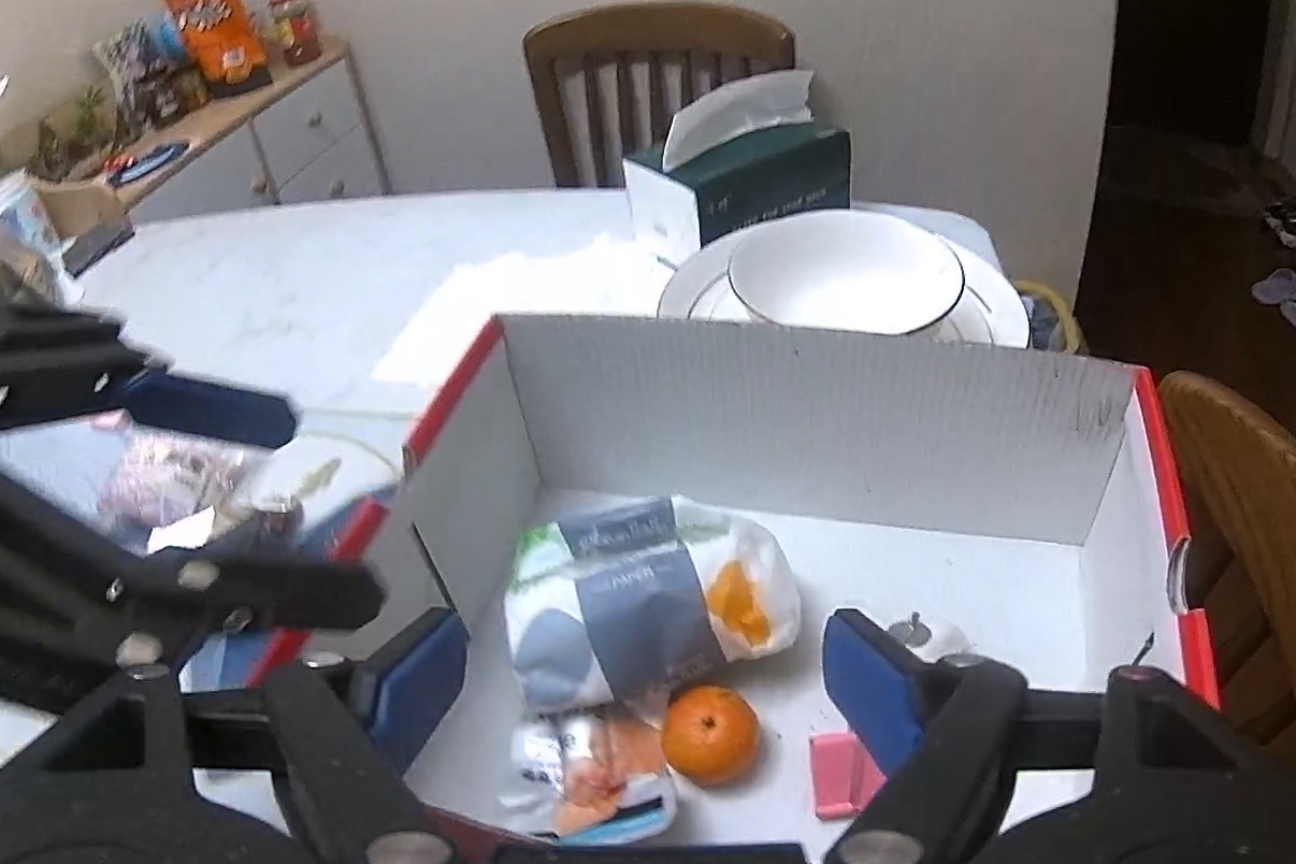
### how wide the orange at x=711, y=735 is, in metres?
~0.038 metres

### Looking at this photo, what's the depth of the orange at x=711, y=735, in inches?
~10.7 inches

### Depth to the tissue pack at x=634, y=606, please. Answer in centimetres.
~28.2 centimetres

